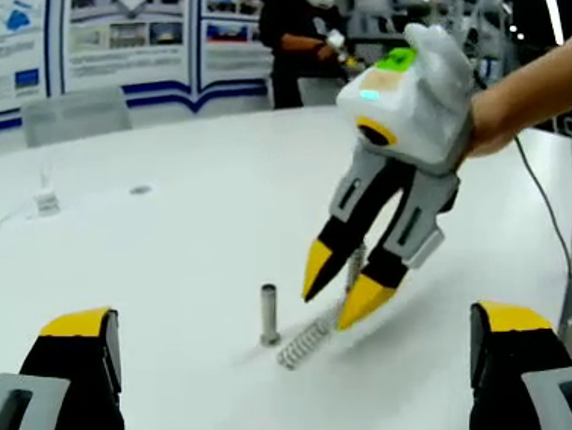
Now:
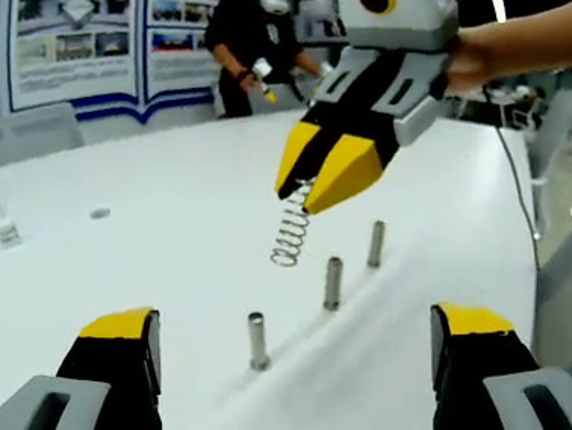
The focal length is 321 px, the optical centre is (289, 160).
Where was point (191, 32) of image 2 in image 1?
[245, 24]
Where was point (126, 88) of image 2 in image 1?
[179, 77]
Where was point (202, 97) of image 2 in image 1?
[256, 88]
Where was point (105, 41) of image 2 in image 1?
[159, 30]
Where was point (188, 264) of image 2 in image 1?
[219, 240]
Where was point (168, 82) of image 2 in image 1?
[223, 72]
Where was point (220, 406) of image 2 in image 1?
[222, 375]
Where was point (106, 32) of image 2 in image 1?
[160, 22]
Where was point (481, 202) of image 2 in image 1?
[521, 204]
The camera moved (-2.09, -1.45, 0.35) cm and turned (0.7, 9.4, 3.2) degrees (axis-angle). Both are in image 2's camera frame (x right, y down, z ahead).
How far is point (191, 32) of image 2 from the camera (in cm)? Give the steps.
In image 1: (245, 24)
Lens distortion: too large to triangulate
Depth by eye ≈ 235.2 cm
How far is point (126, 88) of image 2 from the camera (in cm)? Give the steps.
In image 1: (179, 77)
Lens distortion: too large to triangulate
Depth by eye ≈ 205.2 cm
